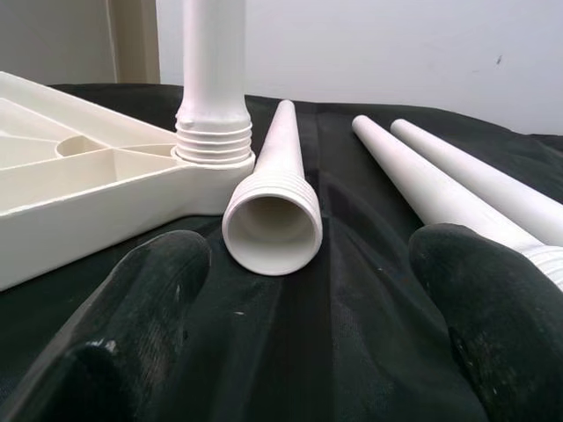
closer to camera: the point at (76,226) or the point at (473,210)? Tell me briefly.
The point at (76,226), I think.
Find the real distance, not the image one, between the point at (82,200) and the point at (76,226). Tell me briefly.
It comes to 13mm.
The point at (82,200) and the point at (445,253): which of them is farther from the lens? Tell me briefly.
The point at (82,200) is the more distant one.
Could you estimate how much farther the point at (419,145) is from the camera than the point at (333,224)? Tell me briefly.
About 129mm further away.
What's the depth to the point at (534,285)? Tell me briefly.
I'd estimate 65mm.
